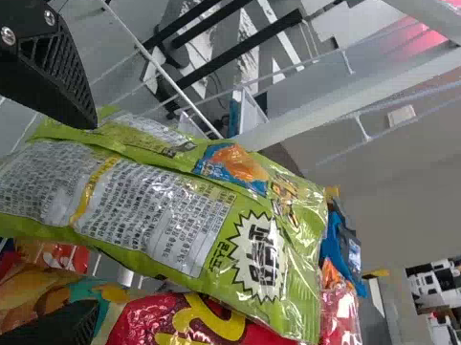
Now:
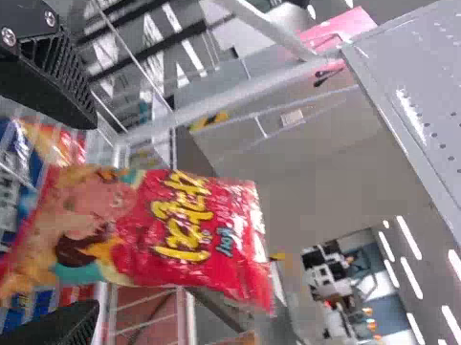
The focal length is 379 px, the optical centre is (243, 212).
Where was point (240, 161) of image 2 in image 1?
[337, 167]
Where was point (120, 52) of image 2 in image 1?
[213, 50]
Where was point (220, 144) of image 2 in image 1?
[314, 149]
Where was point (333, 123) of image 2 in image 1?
[455, 121]
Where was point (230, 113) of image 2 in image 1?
hidden
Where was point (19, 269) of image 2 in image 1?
out of view
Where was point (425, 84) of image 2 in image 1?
out of view
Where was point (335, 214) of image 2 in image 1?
[452, 229]
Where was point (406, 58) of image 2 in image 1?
out of view
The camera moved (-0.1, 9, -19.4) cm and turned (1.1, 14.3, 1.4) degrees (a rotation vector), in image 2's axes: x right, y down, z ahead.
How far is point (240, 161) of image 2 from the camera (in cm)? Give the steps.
In image 1: (337, 167)
Lens distortion: small
Without the rotation = (337, 167) rotated by (-1.1, -14.3, -1.4) degrees = (239, 175)
Parallax in y = 175 − 161 = 14 px
Pixels from centre = 175 − 212 = -37 px
Depth = (focal length × move down − pixels from centre × move ahead) ÷ parallax = (379 × 9 − (-37) × (-19.4)) ÷ 14 = (3411 − 717.8) ÷ 14 = 2693.2 ÷ 14 = 192.4 cm
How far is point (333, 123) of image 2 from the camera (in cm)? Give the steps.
In image 1: (455, 121)
Lens distortion: small
Without the rotation = (455, 121) rotated by (-1.1, -14.3, -1.4) degrees = (342, 133)
Parallax in y = 133 − 123 = 10 px
Pixels from centre = 133 − 212 = -79 px
Depth = (focal length × move down − pixels from centre × move ahead) ÷ parallax = (379 × 9 − (-79) × (-19.4)) ÷ 10 = (3411 − 1532.6) ÷ 10 = 1878.4 ÷ 10 = 187.8 cm
